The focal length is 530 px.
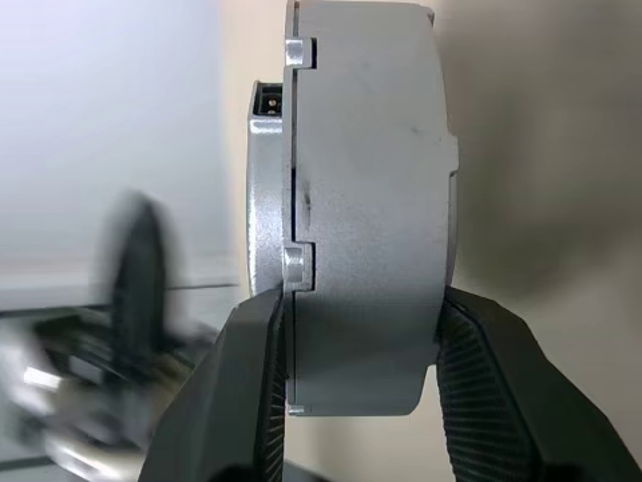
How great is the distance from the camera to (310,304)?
86 mm

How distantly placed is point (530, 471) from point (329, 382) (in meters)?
0.042

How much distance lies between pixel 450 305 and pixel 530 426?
0.087 feet

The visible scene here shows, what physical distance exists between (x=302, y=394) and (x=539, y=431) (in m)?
0.047

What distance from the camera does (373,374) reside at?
9.5 centimetres

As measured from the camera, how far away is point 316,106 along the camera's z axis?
0.088 meters

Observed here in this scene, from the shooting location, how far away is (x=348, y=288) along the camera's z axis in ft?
0.280

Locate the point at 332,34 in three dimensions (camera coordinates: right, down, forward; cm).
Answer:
(0.2, -3.8, 9.7)

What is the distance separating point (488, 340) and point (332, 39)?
0.059 meters

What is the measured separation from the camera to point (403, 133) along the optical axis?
0.285ft

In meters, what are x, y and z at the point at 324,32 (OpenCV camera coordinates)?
(0.001, -0.038, 0.097)

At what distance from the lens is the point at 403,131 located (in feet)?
0.285

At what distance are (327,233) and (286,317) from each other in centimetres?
1.6

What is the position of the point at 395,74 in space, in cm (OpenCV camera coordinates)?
(1.3, -2.9, 9.2)

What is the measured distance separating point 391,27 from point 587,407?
0.233 ft

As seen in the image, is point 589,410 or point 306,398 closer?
point 589,410

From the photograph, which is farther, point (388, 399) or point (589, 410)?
point (388, 399)

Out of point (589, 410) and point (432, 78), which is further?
point (432, 78)

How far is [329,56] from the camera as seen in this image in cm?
9.4

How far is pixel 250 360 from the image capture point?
0.070 m

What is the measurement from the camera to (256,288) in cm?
9.2
